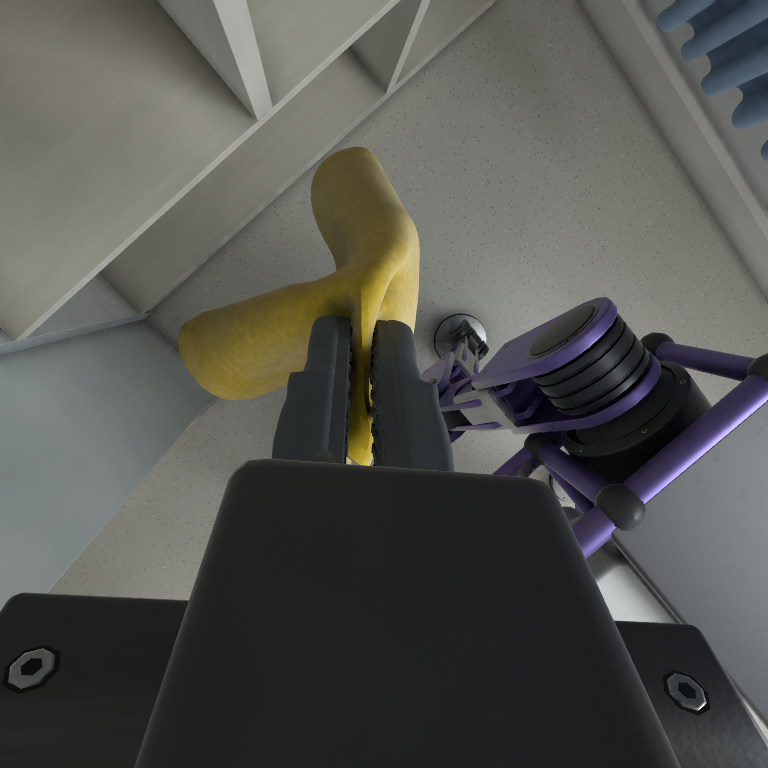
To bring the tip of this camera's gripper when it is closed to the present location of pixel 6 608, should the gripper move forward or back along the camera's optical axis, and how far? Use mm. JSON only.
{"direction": "back", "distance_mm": 111}

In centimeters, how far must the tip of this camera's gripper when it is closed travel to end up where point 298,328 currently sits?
2.3

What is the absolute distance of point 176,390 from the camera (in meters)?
0.766

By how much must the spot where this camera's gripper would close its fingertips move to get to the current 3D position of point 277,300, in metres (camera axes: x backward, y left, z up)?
(-0.011, 0.028, 0.015)

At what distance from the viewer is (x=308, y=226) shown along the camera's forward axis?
0.885 metres

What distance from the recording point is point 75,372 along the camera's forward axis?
0.564 meters

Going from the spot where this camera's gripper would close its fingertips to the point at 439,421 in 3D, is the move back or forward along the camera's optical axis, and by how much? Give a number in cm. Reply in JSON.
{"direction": "back", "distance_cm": 5.0}

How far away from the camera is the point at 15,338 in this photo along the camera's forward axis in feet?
1.552

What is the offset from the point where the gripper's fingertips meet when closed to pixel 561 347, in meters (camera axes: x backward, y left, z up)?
(-0.259, -0.148, 0.016)

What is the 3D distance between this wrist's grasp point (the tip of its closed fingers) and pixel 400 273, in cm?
2.9

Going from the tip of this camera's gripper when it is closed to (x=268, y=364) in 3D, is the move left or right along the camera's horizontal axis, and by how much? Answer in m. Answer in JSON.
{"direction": "left", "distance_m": 0.037}

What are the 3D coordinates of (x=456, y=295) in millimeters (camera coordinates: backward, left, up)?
(-938, -126, 154)

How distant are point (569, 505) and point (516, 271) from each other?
18.23 inches

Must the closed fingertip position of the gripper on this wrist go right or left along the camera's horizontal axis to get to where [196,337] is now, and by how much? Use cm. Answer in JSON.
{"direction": "left", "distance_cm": 7.1}

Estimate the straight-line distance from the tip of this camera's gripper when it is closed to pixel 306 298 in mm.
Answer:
22

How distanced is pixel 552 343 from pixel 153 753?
44.3 cm

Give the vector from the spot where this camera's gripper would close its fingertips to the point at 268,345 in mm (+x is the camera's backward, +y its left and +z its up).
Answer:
(-20, 33, 0)

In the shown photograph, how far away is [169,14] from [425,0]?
0.825 ft

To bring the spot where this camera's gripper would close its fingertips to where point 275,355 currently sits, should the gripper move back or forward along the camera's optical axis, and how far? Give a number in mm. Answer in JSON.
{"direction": "forward", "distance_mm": 26}

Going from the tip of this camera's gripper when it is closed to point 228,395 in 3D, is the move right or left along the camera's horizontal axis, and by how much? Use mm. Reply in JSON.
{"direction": "left", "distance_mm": 58}
